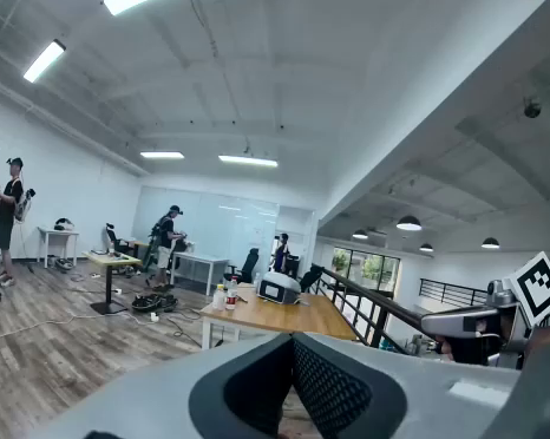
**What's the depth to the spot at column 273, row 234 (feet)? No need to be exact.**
15

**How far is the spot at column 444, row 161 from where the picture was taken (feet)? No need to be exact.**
9

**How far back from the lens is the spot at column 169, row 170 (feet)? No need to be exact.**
17

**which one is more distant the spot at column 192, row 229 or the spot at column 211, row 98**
spot at column 192, row 229

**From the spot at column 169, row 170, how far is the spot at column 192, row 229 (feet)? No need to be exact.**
7

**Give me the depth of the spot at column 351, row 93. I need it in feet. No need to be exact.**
8

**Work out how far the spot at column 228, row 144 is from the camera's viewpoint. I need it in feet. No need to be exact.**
15

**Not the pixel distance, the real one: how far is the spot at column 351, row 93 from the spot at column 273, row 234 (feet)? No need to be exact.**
11

